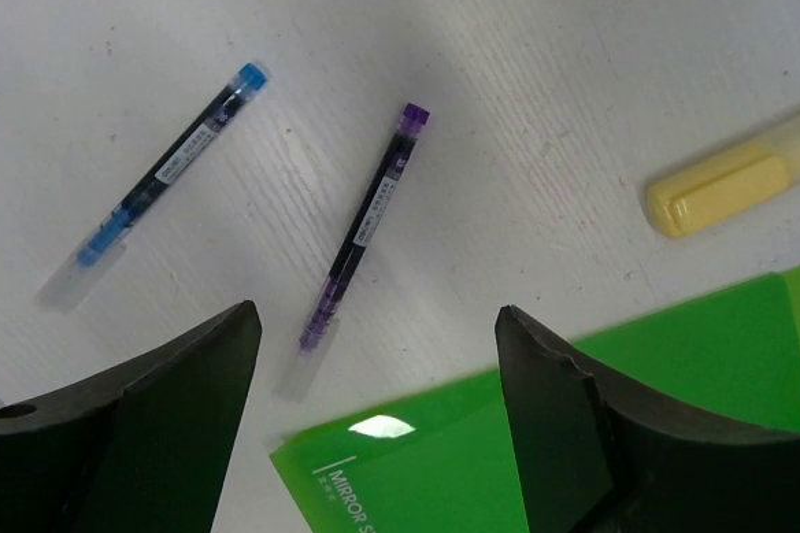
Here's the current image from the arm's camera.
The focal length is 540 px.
Prompt: Fingertips to the blue pen, what's the distance? [centimetres]
Response: Approximately 11.6cm

Prompt: how far r the fingers from the yellow highlighter
[centimetres]
Response: Approximately 14.4cm

